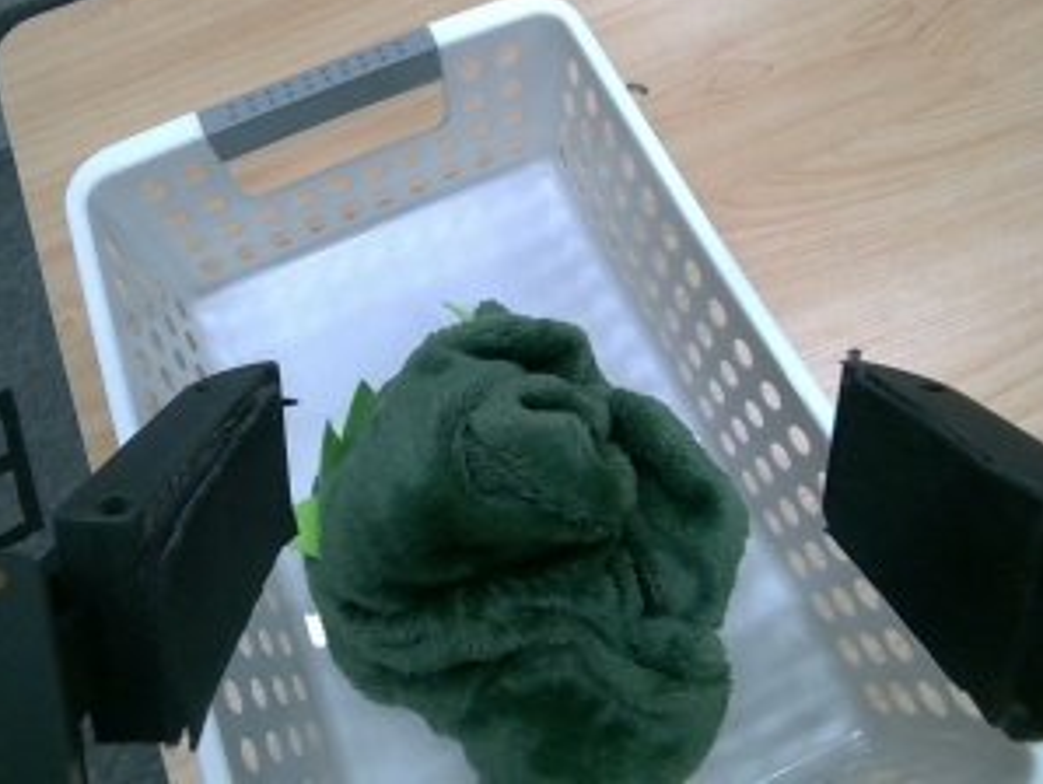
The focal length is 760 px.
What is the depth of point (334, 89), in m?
0.243
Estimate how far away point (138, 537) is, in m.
0.065
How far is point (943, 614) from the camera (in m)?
0.079
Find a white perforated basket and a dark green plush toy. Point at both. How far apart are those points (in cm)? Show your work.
White perforated basket: at (323, 92), depth ≈ 24.3 cm
Dark green plush toy: at (526, 530), depth ≈ 16.6 cm
Gap in the image plane ≈ 13.7 cm
Depth gap = 24.3 − 16.6 = 7.7 cm
Distance = √(gap in the image plane² + depth gap²) = √(13.7² + 7.7²) = 15.7 cm
